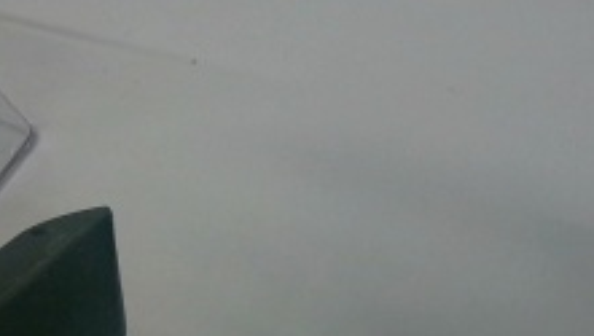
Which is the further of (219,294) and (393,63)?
(393,63)

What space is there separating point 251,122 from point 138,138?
3.8 cm

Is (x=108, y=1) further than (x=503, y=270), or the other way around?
(x=108, y=1)

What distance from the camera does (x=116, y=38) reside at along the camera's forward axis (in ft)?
0.746

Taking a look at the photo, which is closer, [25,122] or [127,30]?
[25,122]

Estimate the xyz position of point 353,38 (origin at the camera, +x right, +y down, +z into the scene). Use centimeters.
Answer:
(2.0, -4.4, 20.0)

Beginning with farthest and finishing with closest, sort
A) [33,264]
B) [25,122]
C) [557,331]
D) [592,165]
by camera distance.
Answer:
[25,122] → [592,165] → [557,331] → [33,264]

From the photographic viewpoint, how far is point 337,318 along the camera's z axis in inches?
5.78

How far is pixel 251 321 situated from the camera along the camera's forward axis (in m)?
0.152

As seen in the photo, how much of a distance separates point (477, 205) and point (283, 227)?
54 millimetres

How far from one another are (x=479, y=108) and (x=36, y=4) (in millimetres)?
187

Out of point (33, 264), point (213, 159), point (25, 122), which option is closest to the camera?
point (33, 264)

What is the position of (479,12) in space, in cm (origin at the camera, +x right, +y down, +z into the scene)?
(6.2, -5.3, 19.4)

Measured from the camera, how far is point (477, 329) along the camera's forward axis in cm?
13.7

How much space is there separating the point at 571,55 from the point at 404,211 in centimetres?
7.5

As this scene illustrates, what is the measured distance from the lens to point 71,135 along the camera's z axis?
204 mm

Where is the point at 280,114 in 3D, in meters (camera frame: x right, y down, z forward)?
(-0.005, -0.017, 0.188)

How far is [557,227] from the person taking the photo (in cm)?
14.6

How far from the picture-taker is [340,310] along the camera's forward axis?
0.148 meters

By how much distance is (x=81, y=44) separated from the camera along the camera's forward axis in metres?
0.230

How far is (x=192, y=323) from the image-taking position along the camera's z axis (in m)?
0.155

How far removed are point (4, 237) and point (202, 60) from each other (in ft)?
0.281

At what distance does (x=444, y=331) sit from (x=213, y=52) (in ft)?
0.417
